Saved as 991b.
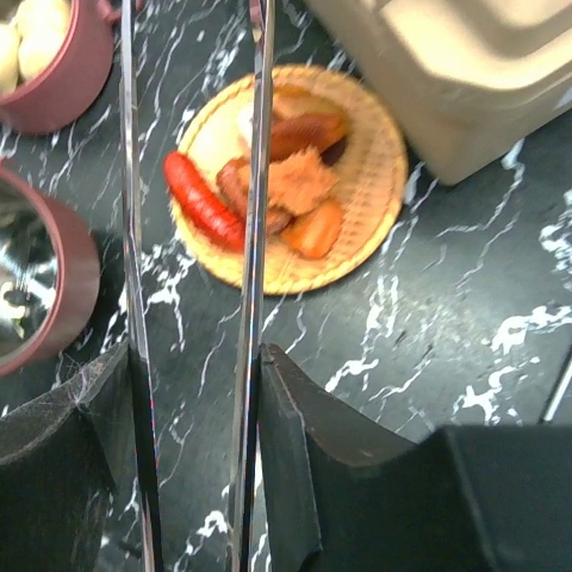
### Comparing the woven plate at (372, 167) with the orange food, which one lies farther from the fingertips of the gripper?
The woven plate

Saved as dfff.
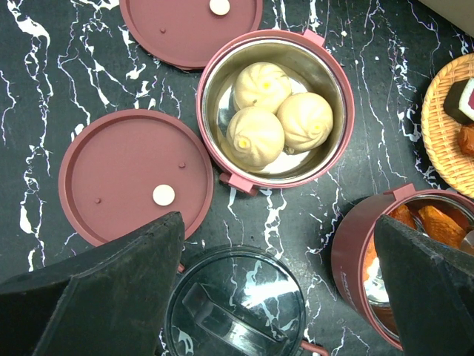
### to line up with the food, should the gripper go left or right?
Right

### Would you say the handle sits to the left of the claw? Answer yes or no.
Yes

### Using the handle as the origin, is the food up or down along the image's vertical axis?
Up

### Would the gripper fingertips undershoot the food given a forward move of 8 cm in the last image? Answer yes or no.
Yes

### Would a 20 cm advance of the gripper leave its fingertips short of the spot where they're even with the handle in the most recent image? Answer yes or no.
No

